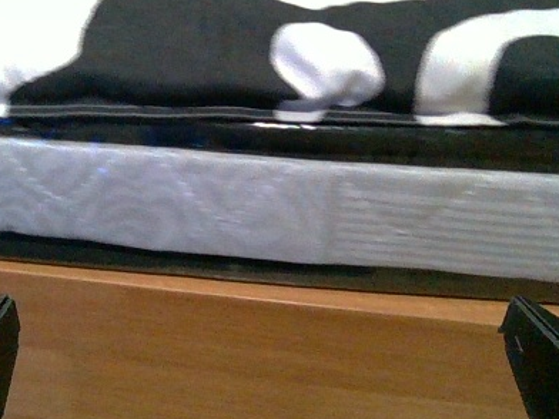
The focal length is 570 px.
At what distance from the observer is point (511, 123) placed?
0.720 feet

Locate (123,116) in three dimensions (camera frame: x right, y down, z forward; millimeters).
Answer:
(-64, -38, 225)

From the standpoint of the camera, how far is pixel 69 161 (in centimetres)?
23.8

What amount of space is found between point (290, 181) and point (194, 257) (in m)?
0.061

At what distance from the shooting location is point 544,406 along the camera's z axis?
0.095 metres

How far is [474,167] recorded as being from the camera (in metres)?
0.229

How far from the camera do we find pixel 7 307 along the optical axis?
0.299 ft

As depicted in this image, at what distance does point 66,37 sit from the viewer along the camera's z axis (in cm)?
23.8

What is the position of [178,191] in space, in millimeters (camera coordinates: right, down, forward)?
(-44, -8, 243)

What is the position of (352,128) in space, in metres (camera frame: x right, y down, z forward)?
(0.028, -0.031, 0.223)

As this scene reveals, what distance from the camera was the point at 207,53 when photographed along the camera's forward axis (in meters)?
0.232

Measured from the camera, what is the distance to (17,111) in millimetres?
228

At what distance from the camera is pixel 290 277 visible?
258mm

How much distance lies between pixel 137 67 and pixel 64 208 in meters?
0.075

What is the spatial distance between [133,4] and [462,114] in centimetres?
15.5

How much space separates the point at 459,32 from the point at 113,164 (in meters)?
0.151

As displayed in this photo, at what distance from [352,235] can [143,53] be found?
118 mm

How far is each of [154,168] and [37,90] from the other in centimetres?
5.9
